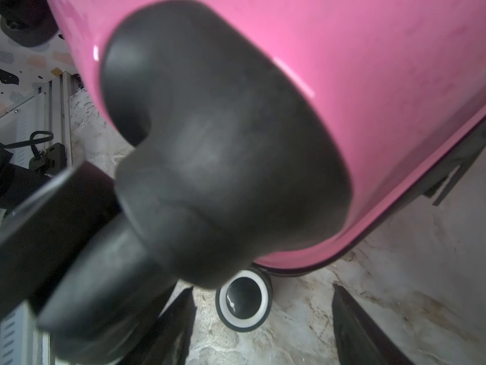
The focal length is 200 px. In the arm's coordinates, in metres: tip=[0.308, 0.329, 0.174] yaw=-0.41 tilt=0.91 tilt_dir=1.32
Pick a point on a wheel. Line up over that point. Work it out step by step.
Wheel: at (244, 297)
Going straight down, the gripper lands at: (291, 289)
Gap right in the image ≈ -0.041 m
Gap up in the image ≈ -0.006 m
Image right, in the arm's axes = (cos(yaw), sin(yaw)) = (cos(-0.41), sin(-0.41)) = (0.917, -0.399)
Image up, in the arm's axes = (-sin(yaw), cos(yaw)) = (0.399, 0.917)
Move = gap right × image right + gap up × image up = -0.041 × (0.917, -0.399) + (-0.006) × (0.399, 0.917) = (-0.040, 0.011) m
Target = tip + move = (0.308, 0.329) + (-0.040, 0.011) = (0.268, 0.340) m
Length of the move = √((-0.040)² + 0.011²) = 0.041 m
Lined up to begin with (within 0.02 m)? 0.041 ≥ 0.02, so no
